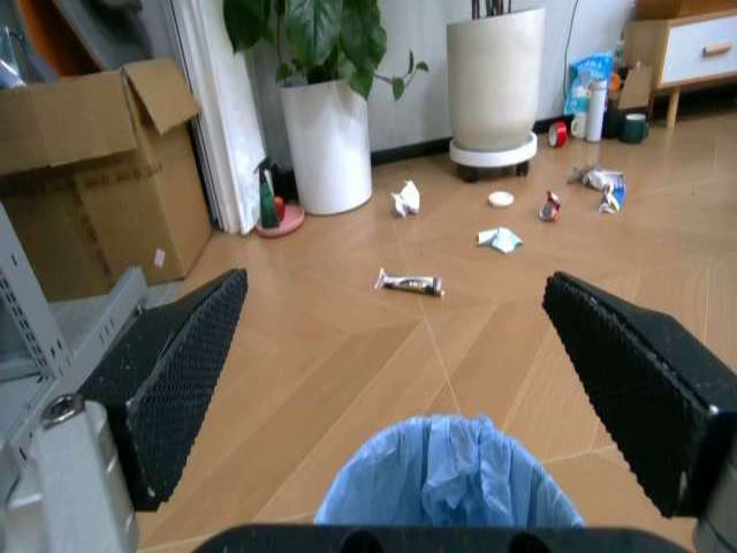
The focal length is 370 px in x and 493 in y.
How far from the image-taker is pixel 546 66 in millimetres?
1930

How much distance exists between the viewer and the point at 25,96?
1.057m

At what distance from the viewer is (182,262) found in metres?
1.308

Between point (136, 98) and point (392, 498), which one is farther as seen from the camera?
point (136, 98)

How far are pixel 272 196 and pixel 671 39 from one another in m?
1.843

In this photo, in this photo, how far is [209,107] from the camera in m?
1.378

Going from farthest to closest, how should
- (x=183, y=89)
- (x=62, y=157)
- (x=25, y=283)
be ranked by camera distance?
(x=183, y=89), (x=62, y=157), (x=25, y=283)

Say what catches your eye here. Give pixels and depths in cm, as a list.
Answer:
- bin (449, 477): 39.6 cm

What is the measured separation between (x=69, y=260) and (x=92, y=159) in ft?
0.984

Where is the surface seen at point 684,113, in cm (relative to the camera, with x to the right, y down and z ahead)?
(169.2, -65.1, 193.6)

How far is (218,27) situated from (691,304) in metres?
1.561

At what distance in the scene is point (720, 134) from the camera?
1644mm

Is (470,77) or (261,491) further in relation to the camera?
(470,77)

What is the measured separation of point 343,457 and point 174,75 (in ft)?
3.943

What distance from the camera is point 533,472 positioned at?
0.354 meters

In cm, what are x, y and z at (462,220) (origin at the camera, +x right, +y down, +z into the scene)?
(36.4, -16.0, 138.1)

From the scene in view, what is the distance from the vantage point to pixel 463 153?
5.368ft

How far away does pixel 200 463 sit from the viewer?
28.51 inches
